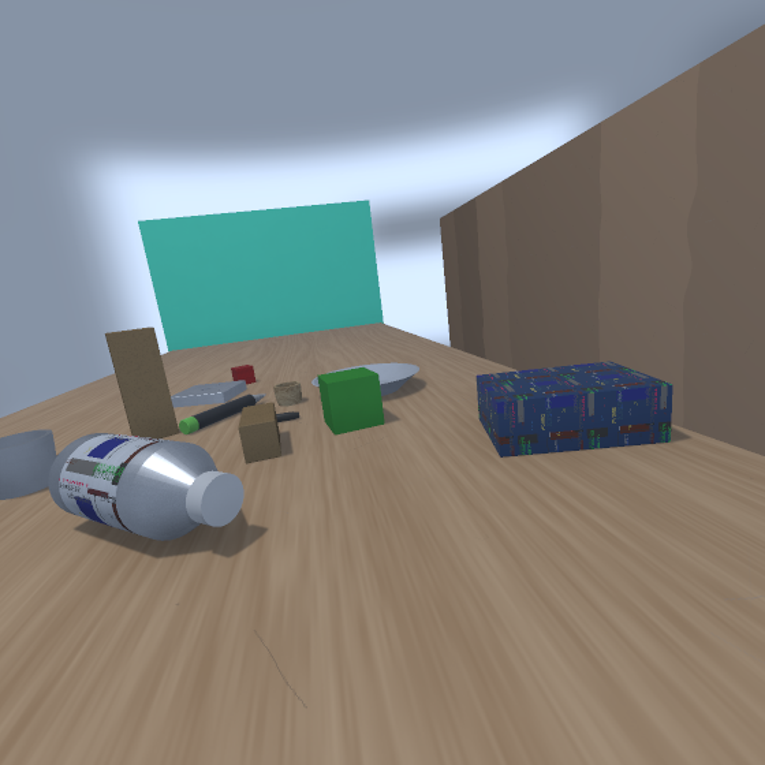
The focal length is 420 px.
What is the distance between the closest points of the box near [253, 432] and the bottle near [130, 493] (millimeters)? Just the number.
64
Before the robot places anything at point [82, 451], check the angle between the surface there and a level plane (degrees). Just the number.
29
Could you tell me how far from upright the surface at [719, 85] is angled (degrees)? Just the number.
0
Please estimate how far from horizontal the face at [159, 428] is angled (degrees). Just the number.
90
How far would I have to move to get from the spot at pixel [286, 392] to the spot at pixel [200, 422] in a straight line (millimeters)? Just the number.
111
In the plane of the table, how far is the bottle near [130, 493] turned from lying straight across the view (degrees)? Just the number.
28
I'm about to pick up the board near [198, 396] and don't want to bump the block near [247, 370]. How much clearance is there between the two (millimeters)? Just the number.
31
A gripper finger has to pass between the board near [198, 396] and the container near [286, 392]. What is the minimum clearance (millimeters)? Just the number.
100
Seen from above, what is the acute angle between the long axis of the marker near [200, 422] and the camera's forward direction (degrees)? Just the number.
27
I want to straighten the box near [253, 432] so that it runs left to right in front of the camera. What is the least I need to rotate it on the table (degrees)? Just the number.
75
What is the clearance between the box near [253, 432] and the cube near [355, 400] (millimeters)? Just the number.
50
